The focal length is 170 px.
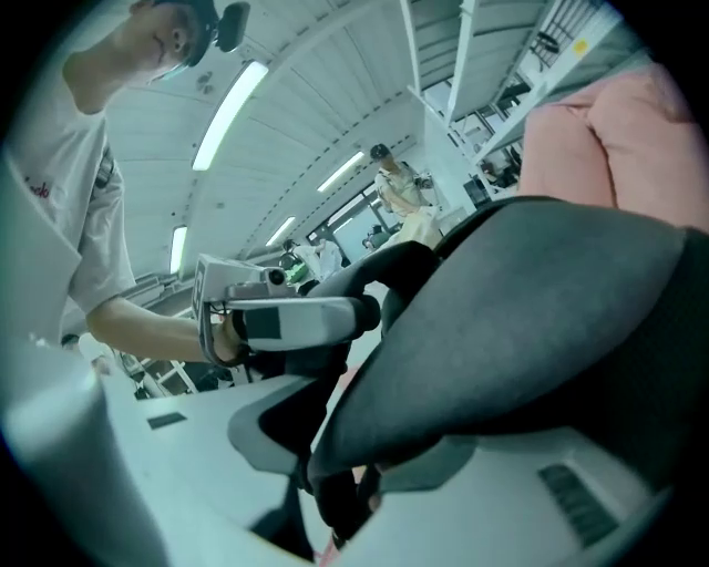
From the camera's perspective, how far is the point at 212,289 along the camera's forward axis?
0.120m

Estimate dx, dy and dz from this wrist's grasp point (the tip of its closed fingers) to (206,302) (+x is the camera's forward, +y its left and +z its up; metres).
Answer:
(0.009, 0.119, 0.039)

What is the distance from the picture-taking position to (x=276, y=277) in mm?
177

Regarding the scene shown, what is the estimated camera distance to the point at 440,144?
3.241m

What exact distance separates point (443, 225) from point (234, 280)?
1.180 meters

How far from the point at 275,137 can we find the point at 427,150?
3685mm

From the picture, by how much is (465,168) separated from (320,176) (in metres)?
3.561

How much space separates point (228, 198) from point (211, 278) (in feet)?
10.938

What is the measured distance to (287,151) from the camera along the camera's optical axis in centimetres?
215.6

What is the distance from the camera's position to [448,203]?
3564 millimetres

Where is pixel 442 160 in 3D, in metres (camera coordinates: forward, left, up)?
(3.341, -2.231, 3.200)

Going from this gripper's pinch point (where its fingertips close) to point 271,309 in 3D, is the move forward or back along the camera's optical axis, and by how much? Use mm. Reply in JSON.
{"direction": "back", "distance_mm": 18}

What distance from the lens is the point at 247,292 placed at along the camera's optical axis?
13.7 centimetres

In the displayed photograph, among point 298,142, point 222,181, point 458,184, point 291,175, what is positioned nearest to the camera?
point 222,181

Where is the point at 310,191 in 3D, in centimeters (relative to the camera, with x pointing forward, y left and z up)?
(362.2, 104.6, 228.9)

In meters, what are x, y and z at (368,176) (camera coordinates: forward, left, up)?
(4.139, -0.388, 3.048)

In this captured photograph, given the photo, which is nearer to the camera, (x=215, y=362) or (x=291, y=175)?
(x=215, y=362)

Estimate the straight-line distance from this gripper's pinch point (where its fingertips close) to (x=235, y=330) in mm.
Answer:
95

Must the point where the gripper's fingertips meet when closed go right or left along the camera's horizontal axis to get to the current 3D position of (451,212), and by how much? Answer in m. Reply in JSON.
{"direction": "right", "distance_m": 0.644}

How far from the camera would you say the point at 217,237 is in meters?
3.004

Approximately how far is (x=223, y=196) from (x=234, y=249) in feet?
7.395

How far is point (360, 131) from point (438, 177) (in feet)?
7.406

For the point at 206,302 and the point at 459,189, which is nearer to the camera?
the point at 206,302

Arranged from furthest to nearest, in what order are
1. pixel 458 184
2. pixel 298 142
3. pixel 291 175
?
pixel 458 184
pixel 291 175
pixel 298 142

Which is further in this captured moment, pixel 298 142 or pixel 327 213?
pixel 327 213

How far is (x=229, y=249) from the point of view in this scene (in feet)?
12.552

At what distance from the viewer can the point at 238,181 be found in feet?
6.856
